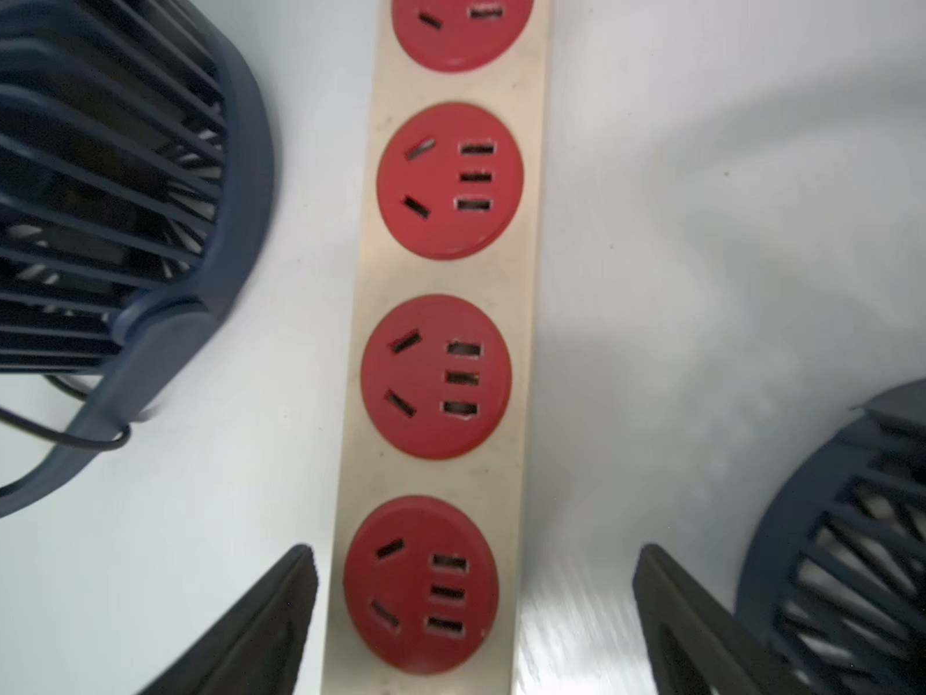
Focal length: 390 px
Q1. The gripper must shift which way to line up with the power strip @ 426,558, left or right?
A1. left

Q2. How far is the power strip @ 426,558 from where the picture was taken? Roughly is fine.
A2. 95 mm

